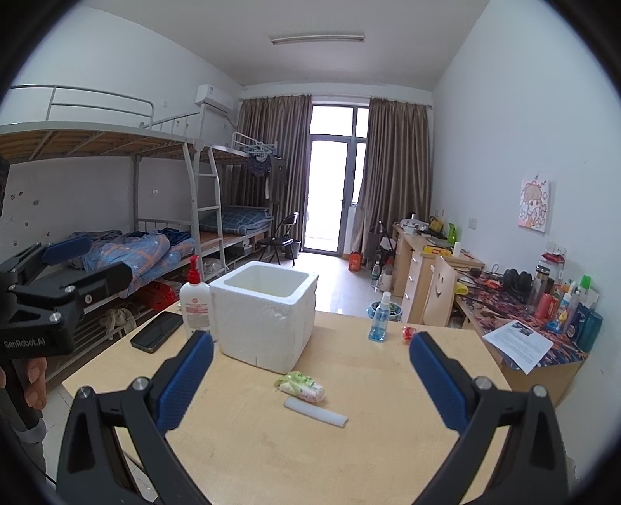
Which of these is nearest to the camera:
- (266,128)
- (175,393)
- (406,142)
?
(175,393)

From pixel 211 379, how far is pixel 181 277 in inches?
89.08

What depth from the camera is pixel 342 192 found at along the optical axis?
376.0 centimetres

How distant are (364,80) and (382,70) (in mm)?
484

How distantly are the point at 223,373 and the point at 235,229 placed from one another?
2.88m

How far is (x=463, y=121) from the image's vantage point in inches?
72.99

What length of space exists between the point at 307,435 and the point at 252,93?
15.408 ft

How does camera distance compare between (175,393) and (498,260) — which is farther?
(498,260)

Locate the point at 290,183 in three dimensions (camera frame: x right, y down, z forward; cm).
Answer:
(-34.2, -130.8, 370.0)

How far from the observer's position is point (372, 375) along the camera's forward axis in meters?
0.44

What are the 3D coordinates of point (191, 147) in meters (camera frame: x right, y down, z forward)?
(-1.039, -1.024, 1.701)

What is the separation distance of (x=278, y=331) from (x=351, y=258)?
121.94 inches

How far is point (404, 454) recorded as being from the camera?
0.832 feet

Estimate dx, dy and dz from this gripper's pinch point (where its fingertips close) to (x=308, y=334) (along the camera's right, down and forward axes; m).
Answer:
(-0.007, 0.124, 0.402)

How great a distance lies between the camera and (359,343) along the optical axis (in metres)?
0.55

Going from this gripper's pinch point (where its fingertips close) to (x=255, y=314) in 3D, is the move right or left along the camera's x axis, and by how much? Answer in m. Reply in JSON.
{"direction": "left", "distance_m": 0.097}

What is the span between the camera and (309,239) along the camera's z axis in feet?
13.41

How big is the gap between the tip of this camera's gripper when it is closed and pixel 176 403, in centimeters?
8.2

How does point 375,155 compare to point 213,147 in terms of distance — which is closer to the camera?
point 213,147

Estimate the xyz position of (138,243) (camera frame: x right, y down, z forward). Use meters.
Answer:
(-1.223, -0.148, 1.356)

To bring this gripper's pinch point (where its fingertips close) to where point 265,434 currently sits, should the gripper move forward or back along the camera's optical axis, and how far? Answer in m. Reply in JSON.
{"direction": "forward", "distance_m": 0.161}

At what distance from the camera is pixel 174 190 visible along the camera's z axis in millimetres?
2674

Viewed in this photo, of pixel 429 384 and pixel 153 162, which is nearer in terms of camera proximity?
pixel 429 384

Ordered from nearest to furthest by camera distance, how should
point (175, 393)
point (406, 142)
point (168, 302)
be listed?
point (175, 393) < point (168, 302) < point (406, 142)

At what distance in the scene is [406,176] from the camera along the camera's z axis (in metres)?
3.28

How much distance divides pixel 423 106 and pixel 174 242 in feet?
13.03

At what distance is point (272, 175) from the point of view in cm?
336.9
